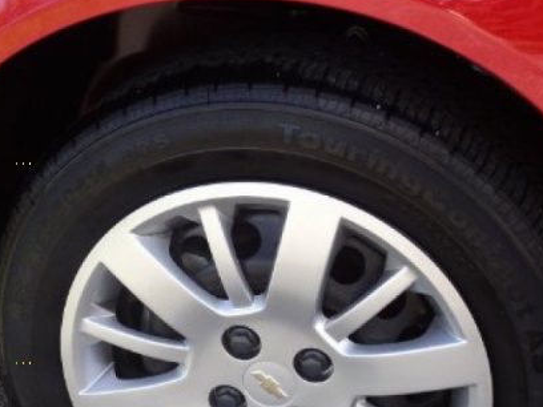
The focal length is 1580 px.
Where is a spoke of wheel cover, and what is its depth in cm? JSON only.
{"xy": [414, 366], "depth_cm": 151.5}
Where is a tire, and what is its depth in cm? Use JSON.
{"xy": [393, 216], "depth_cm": 146.0}
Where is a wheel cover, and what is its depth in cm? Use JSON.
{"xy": [276, 386], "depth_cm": 155.8}
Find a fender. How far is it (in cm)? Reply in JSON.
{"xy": [477, 0], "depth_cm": 134.6}
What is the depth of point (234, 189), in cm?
148.1
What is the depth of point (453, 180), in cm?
143.8
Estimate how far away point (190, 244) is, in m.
1.584
